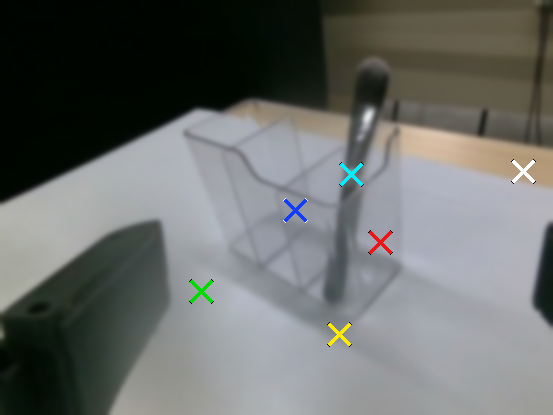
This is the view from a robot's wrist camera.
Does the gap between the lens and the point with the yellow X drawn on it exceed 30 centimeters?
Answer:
no
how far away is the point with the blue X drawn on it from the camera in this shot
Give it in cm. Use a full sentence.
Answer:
The estimated depth of the point with the blue X drawn on it from the camera is 20.2 centimeters.
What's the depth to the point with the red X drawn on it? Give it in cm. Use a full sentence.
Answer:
In camera coordinates, the point with the red X drawn on it has a depth of 21.5 centimeters.
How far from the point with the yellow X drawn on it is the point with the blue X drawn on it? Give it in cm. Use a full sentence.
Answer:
Taking depth into account, the point with the blue X drawn on it and the point with the yellow X drawn on it are 8.0 centimeters apart.
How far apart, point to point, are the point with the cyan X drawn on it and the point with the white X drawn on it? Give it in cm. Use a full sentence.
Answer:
A string stretched from the point with the cyan X drawn on it to the point with the white X drawn on it would measure 22.8 centimeters.
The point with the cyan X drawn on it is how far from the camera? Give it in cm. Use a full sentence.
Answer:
The point with the cyan X drawn on it has a depth from the camera of 21.1 centimeters.
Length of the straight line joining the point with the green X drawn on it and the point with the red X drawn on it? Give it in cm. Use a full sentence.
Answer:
A straight line from the point with the green X drawn on it to the point with the red X drawn on it would be 13.2 centimeters long.
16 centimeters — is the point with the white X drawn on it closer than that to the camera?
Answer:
no
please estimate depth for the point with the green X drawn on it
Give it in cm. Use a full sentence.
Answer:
The point with the green X drawn on it is at a depth of 27.6 centimeters.
